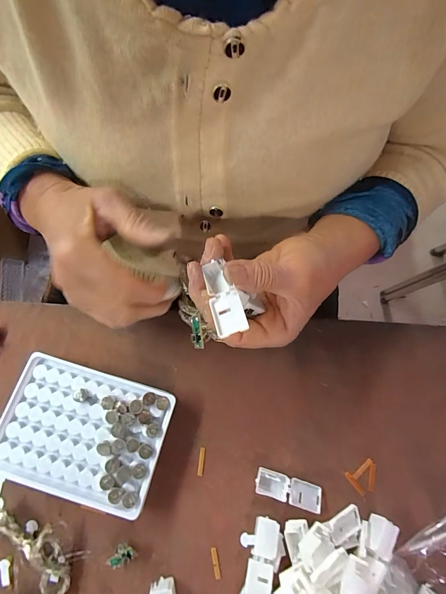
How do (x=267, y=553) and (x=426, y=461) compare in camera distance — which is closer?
(x=267, y=553)

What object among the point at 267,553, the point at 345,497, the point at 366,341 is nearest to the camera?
the point at 267,553

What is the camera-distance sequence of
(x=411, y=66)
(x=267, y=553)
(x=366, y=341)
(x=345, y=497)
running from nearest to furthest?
(x=411, y=66)
(x=267, y=553)
(x=345, y=497)
(x=366, y=341)

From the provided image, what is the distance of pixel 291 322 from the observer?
0.23m

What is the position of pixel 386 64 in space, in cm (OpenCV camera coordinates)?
(10.0, -14.3, 18.9)

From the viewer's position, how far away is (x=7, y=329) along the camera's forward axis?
0.963 ft

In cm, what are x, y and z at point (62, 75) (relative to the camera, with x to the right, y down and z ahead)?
(-10.2, -14.1, 19.6)

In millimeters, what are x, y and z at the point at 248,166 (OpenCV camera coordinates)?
(19, -101, 238)

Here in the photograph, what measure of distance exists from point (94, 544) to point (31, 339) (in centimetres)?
18.3

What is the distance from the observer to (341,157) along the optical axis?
245 millimetres

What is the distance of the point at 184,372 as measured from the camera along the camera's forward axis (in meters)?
0.29

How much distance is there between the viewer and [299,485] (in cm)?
26.0

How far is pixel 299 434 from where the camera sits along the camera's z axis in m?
0.28

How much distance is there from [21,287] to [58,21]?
2.971ft

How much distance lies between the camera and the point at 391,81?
0.649 feet

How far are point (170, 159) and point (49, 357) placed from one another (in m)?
0.20

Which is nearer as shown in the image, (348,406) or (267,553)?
(267,553)

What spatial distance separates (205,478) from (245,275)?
0.601 feet

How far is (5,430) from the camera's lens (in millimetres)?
251

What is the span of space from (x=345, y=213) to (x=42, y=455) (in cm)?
32.5

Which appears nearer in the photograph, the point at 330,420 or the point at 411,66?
the point at 411,66

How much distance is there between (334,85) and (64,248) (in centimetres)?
20.3

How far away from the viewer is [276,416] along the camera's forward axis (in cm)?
27.8
